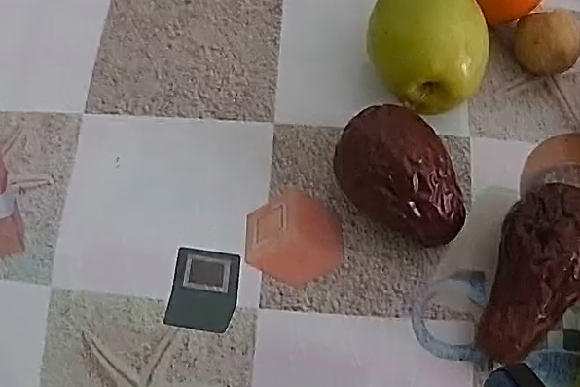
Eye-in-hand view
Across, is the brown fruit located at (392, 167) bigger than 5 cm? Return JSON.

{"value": false}

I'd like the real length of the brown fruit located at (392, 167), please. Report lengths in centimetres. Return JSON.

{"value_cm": 4.4}

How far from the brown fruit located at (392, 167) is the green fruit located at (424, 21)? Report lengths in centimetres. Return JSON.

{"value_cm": 4.6}

